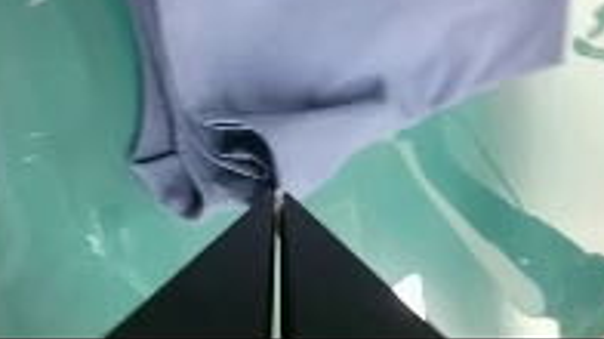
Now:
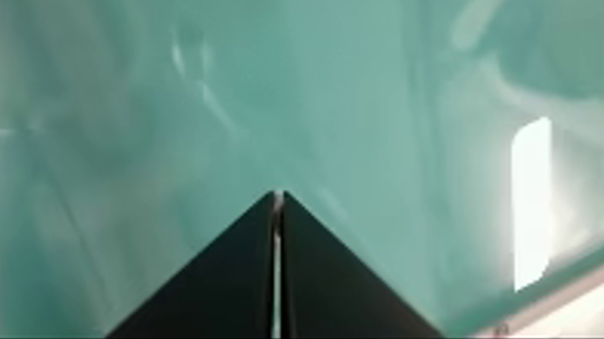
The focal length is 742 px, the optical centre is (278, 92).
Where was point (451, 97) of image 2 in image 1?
[421, 255]
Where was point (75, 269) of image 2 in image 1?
out of view
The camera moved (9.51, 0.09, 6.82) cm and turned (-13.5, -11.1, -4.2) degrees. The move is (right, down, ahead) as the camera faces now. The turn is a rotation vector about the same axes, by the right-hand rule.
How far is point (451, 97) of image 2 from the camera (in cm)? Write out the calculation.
Same point in image 1: (421, 255)
Lens distortion: small
With the camera's turn undone = (421, 255) rotated by (13.5, 11.1, 4.2) degrees = (566, 97)
Disparity in x = 566 - 451 = 115 px
Pixels from centre = 566 - 278 = 288 px
Depth = (focal length * move right - pixels from centre * move ahead) / disparity = (742 * 9.51 - 288 * 6.82) / 115 = (7056.42 - 1964.16) / 115 = 5092.26 / 115 = 44.3 cm
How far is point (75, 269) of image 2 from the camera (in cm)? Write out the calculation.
Same point in image 1: out of view, so can't triangulate
Estimated depth ~ 39.2 cm
